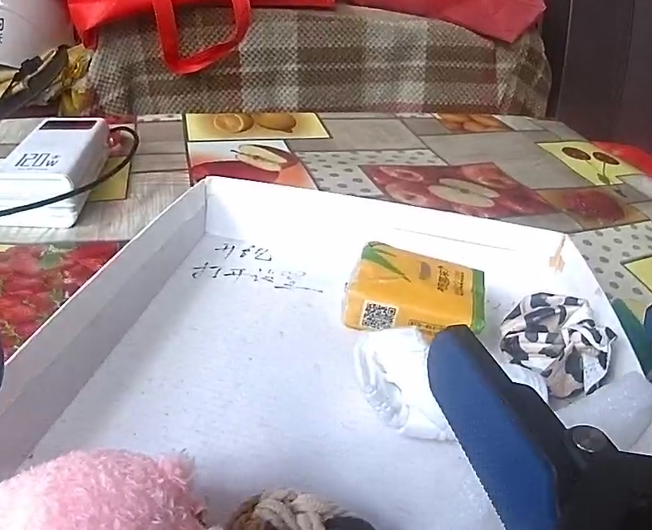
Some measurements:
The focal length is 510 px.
Q: Is the spot at <486, 510> less than 10 cm out from the lens?
A: no
Q: Distance from camera to the spot at <165, 53> minus distance to the spot at <269, 390>: what is it? Measure in centimetres. A rough figure will do.
A: 38 cm
Q: The spot at <159, 321> to the spot at <486, 510>, how far? Measure in centimetres. A rough figure will do.
A: 18 cm
Q: Let me know the depth of the spot at <522, 439>. Measure in centimetres. A rough figure will do.
A: 8 cm
Q: Say how far the spot at <269, 390> is from the spot at <165, 53>. Measure in centimetres. A rough figure will do.
A: 53 cm
Q: ok so the spot at <159, 321> and the spot at <301, 77>, which one is further away from the camera in this shot
A: the spot at <301, 77>
